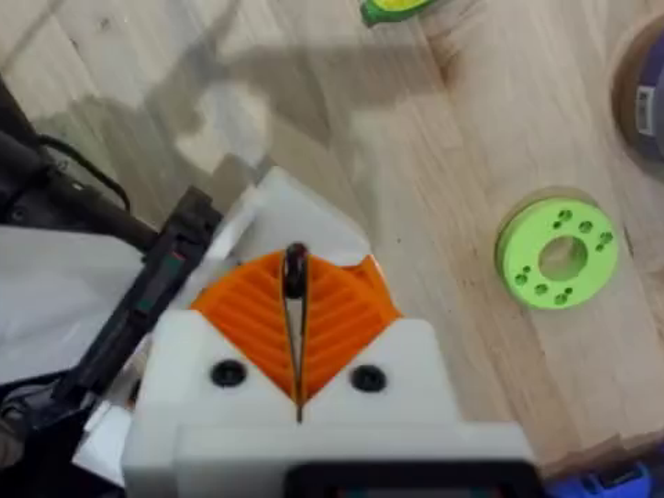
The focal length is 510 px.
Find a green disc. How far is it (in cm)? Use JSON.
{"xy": [558, 241], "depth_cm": 40.2}
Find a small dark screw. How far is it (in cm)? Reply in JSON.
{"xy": [228, 371], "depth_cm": 14.6}
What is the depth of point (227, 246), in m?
0.202
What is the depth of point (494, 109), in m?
0.374
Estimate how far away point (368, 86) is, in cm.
36.9
